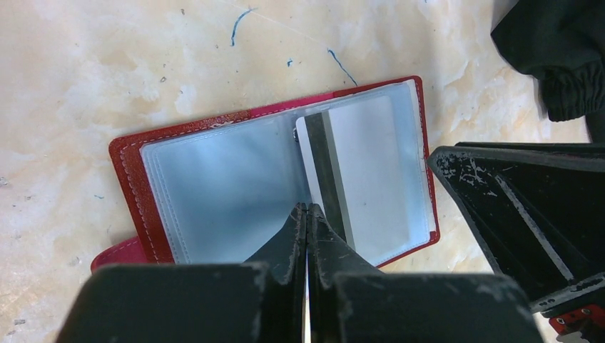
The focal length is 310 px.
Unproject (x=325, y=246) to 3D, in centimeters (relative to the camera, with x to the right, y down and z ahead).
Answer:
(0.5, 2.2, 9.2)

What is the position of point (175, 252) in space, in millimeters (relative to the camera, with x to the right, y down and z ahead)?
(-60, 37, 140)

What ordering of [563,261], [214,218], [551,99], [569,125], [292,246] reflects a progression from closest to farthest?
[292,246] < [563,261] < [214,218] < [551,99] < [569,125]

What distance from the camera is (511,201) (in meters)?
0.131

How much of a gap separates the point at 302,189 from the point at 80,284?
0.105 metres

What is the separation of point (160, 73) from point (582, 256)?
0.583ft

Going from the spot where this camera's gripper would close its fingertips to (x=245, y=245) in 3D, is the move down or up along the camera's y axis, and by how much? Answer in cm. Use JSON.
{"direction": "down", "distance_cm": 1.8}

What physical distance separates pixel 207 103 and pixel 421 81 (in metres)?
0.122

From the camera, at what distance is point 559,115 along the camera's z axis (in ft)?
0.727

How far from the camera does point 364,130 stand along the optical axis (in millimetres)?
169

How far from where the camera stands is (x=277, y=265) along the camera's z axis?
0.252 feet

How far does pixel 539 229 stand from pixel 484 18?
0.468 feet

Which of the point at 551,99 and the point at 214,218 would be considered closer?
the point at 214,218

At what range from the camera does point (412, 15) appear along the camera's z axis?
172mm

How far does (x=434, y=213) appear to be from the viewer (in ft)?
0.660

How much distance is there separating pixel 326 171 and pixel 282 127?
33 millimetres

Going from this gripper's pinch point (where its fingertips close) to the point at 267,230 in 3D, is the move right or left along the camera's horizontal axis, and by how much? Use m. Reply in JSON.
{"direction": "left", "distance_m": 0.021}

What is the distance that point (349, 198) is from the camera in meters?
0.170

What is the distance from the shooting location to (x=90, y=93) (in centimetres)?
11.7

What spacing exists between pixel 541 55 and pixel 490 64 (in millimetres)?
31

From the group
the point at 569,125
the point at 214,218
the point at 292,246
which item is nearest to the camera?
the point at 292,246

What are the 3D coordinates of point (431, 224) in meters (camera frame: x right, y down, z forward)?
(0.080, 0.035, 0.199)

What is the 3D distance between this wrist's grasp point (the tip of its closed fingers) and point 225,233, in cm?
4.1

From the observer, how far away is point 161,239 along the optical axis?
135 mm

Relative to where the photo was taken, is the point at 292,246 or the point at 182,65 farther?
the point at 182,65

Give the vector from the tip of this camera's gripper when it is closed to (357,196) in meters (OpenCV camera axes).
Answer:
(0.027, -0.005, 0.022)

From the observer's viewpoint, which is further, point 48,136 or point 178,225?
point 178,225
